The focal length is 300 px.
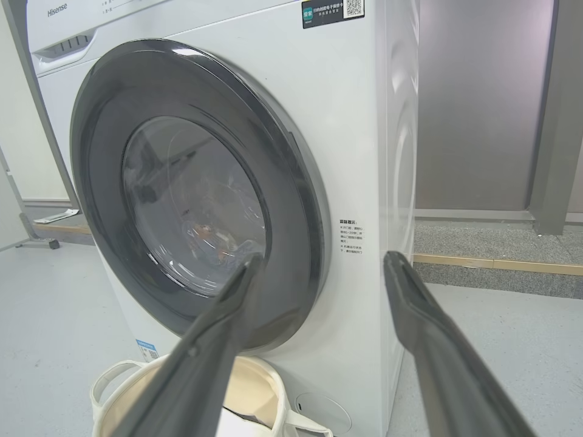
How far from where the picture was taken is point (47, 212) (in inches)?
91.97

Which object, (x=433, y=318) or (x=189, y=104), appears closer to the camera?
(x=433, y=318)

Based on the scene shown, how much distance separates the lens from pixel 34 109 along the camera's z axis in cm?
206.7

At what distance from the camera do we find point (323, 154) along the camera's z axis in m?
0.366

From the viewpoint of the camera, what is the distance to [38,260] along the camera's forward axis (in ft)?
6.234

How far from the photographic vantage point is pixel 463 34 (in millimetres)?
1007

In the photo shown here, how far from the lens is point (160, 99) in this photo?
0.429 metres

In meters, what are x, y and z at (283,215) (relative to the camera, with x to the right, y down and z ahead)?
(-0.010, -0.003, 0.389)

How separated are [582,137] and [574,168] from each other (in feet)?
0.343

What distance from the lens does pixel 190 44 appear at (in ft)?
1.316

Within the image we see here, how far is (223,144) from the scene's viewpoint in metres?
0.414

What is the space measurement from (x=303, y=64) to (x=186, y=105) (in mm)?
170

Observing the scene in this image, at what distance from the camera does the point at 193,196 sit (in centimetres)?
53.4

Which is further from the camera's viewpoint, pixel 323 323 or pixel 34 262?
pixel 34 262

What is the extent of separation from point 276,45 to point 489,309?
3.105 feet

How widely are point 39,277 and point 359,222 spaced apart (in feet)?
6.219

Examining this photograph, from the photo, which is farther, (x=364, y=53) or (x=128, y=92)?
(x=128, y=92)

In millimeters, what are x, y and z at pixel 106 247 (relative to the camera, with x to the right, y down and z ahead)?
(-349, 55, 600)

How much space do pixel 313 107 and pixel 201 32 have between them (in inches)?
7.08

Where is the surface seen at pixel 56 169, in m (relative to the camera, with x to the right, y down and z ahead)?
(-1.678, -0.354, 2.269)

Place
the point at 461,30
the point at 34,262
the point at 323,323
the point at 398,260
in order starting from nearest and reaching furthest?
the point at 398,260 < the point at 323,323 < the point at 461,30 < the point at 34,262

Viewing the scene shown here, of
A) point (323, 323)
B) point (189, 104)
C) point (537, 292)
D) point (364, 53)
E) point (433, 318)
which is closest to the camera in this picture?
point (433, 318)

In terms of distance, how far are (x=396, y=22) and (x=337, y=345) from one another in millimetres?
469
